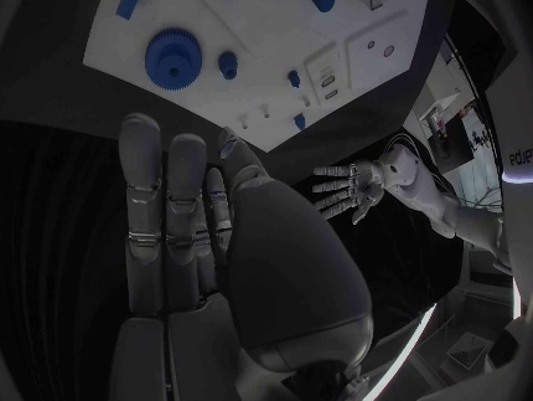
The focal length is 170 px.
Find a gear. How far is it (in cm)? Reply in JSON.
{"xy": [171, 60], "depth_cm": 13.1}
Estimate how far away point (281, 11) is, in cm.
12.3
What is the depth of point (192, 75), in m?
0.164
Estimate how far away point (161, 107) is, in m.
0.201
